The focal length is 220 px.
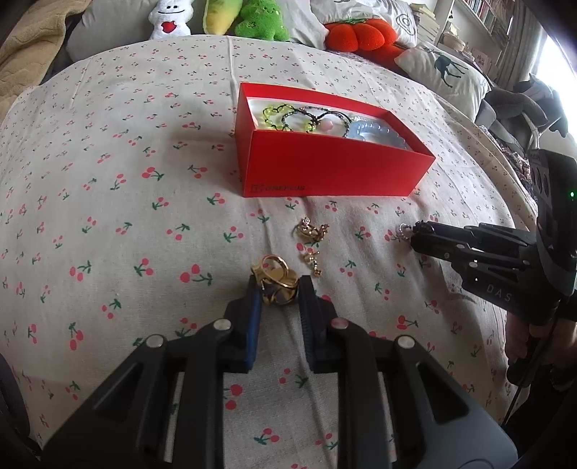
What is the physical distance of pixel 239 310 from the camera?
0.085m

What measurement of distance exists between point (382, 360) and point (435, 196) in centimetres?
23.8

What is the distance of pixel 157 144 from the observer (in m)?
0.164

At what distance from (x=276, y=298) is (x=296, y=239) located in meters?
0.047

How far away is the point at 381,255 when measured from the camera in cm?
15.5

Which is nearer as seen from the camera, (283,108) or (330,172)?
(330,172)

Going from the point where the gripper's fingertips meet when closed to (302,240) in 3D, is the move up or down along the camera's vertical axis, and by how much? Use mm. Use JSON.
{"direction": "up", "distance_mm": 26}

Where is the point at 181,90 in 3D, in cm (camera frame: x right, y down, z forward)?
(-12.5, -17.5, 22.5)

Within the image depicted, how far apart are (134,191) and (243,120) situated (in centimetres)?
9.6

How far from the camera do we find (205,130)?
0.624 ft

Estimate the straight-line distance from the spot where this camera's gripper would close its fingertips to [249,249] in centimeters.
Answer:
2.8

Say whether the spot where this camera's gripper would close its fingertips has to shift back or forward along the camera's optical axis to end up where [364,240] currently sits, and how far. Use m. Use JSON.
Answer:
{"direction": "forward", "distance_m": 0.030}

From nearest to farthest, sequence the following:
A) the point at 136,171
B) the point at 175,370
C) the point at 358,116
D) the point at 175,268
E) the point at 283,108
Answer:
the point at 175,370 < the point at 175,268 < the point at 136,171 < the point at 283,108 < the point at 358,116

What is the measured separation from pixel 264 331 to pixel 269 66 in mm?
395

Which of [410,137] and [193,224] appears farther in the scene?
[410,137]

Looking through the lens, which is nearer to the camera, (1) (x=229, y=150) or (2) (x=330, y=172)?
(2) (x=330, y=172)

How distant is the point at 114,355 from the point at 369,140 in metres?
0.254

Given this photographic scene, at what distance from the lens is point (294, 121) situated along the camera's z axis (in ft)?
0.573

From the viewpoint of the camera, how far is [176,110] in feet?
0.667

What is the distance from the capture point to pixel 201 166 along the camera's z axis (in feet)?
0.531

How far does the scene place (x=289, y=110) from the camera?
0.182 m

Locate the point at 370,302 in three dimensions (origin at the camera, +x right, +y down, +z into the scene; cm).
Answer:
(6.0, 4.9, 13.1)

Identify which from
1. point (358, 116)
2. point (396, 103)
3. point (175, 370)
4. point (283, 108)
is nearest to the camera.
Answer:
point (175, 370)

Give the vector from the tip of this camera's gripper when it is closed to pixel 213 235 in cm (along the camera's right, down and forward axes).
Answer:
(-4.0, -3.0, 0.3)

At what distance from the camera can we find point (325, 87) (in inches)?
12.82

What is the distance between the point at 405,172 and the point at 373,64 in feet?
2.358

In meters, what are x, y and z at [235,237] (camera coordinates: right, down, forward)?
(-0.027, 0.007, 0.137)
